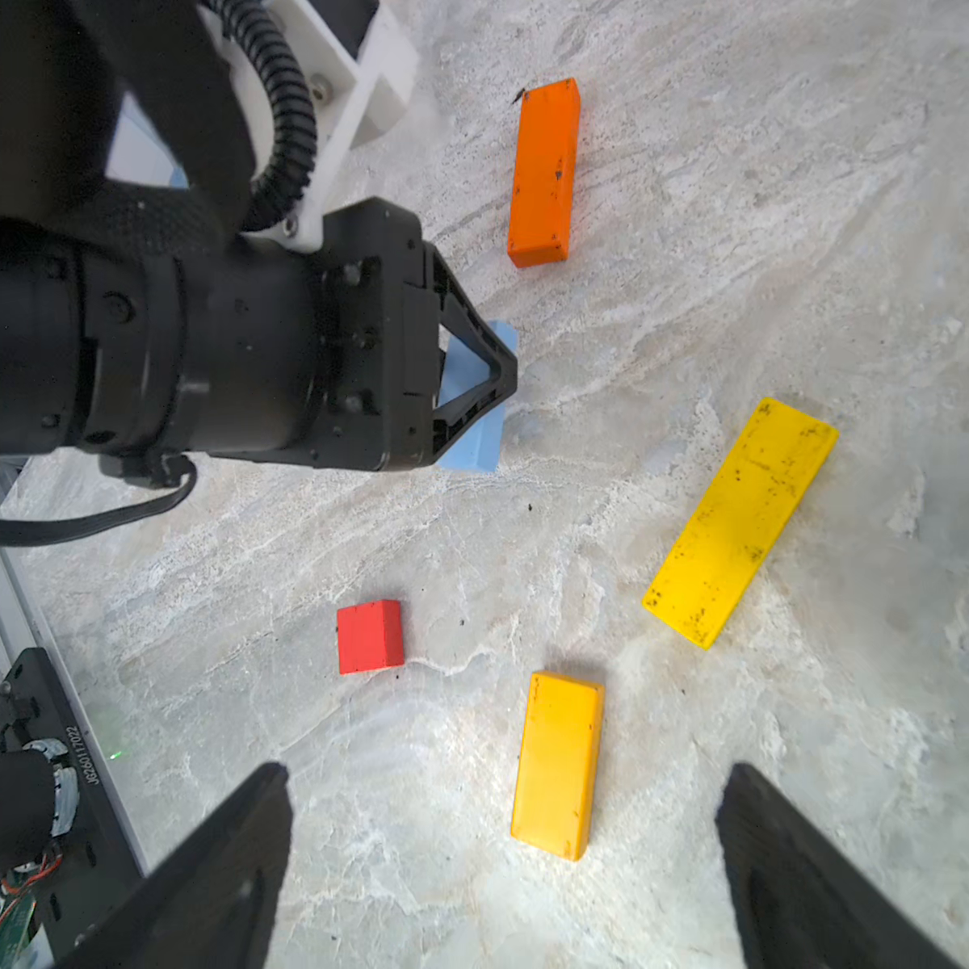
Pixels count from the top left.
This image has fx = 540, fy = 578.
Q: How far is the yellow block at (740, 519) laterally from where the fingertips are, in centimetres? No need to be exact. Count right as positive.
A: 9
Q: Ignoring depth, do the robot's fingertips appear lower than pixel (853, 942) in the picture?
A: no
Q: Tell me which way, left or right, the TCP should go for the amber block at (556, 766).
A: right
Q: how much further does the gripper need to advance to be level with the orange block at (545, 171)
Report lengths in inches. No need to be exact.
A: 10
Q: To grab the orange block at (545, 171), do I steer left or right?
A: right
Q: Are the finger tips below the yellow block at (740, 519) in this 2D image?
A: yes
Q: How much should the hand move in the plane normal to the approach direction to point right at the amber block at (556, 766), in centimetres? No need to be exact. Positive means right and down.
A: (2, 10)
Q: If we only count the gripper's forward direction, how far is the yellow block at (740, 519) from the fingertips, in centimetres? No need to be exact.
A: 12
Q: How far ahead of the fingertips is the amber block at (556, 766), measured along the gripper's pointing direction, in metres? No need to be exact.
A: 0.08
